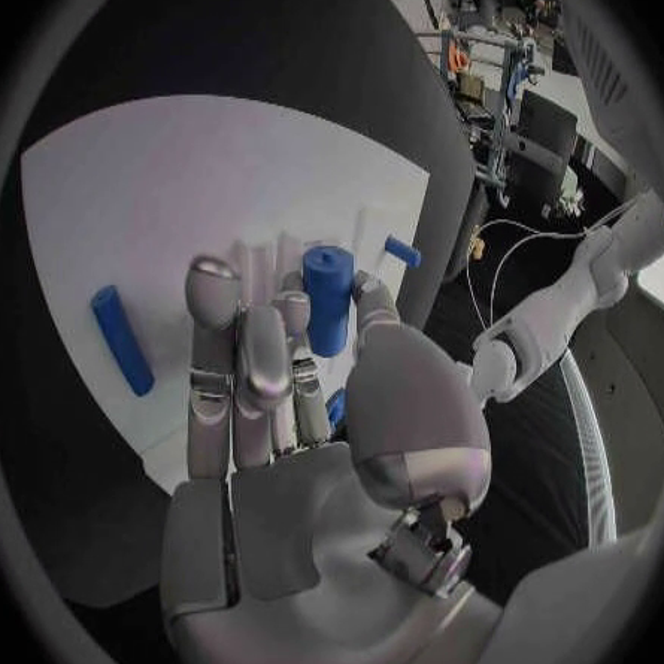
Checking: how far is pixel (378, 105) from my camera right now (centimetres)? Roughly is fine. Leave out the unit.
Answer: 13
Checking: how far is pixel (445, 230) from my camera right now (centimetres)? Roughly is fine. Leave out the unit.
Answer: 43
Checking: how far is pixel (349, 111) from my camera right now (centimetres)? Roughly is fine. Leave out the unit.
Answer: 12
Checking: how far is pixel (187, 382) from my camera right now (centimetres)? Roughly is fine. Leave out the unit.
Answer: 12
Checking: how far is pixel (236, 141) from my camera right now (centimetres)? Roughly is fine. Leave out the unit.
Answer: 8
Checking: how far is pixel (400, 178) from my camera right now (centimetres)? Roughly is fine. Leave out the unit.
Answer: 20
